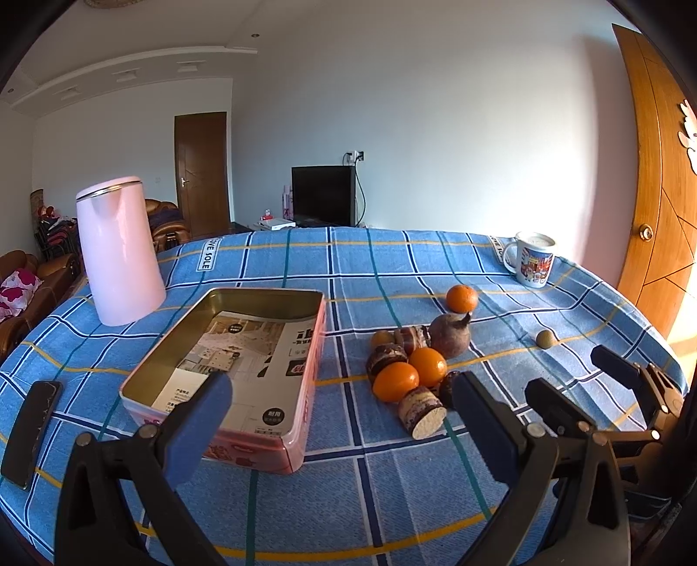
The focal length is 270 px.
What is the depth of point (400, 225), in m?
1.611
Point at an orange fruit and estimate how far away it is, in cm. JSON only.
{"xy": [397, 378], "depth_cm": 21.0}
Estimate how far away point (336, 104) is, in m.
1.661
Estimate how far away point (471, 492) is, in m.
0.132
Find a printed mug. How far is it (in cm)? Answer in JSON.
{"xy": [531, 266], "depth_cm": 42.9}
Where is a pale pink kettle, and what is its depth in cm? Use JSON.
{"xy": [126, 285], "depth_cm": 29.9}
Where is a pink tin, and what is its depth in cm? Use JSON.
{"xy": [269, 450], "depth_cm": 13.9}
